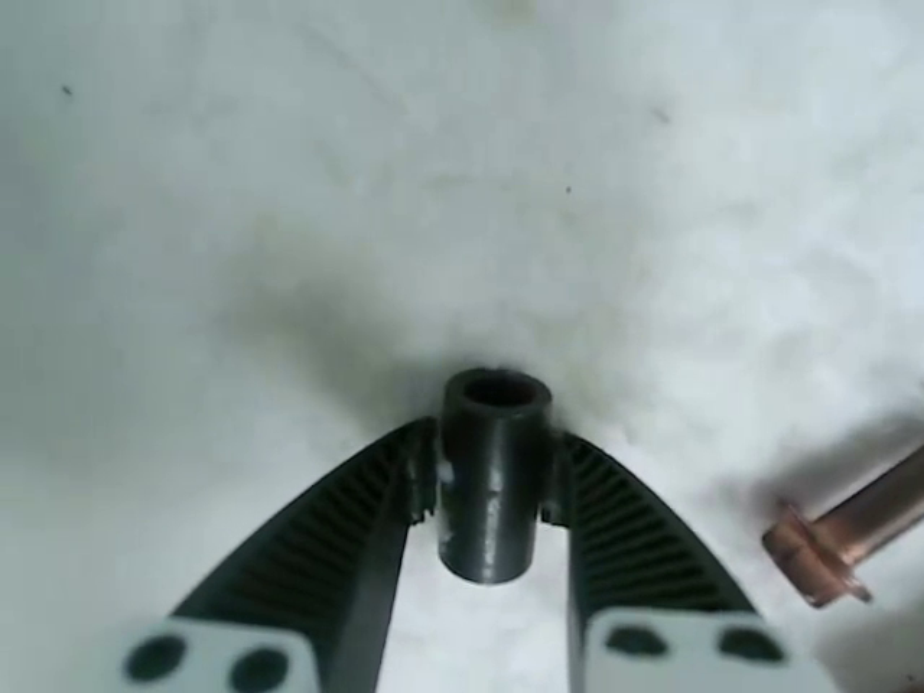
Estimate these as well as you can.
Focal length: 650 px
Whats the length of the short black sleeve
No need to be exact. Reply in plain English. It comes to about 39 mm.
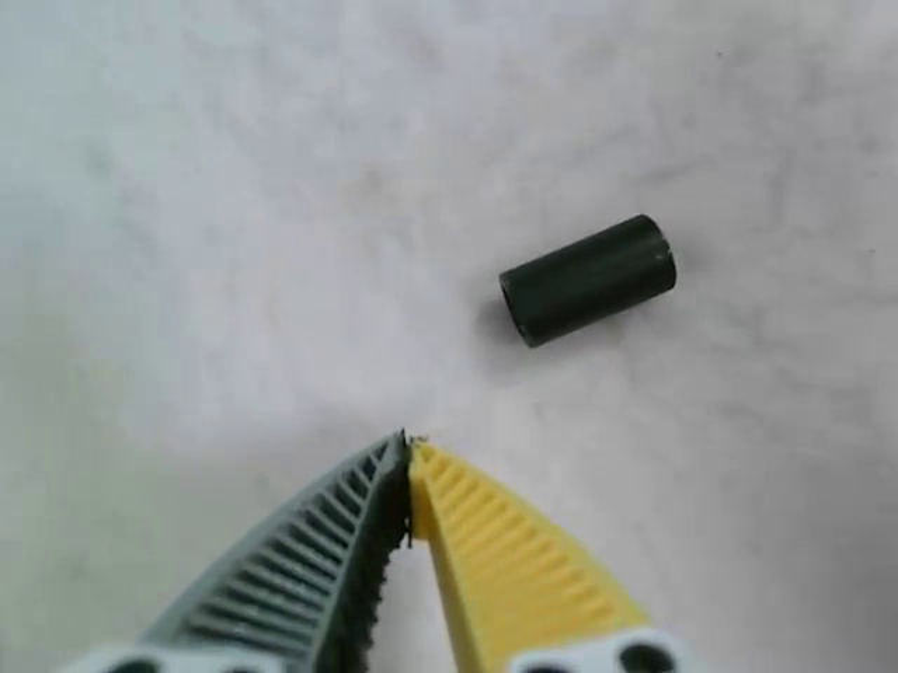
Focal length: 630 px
Whats the length of the black sleeve
No need to be exact. Reply in plain English. It comes to about 36 mm.
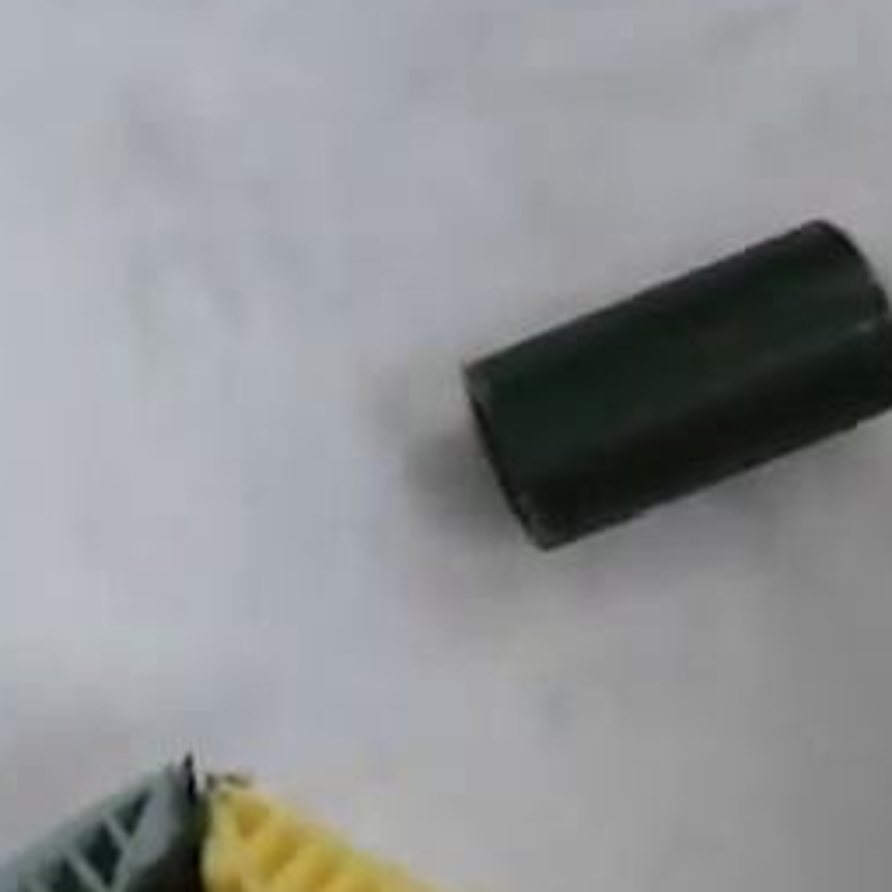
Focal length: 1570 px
Whats the length of the sleeve
No need to be exact. Reply in plain English. It comes to about 36 mm.
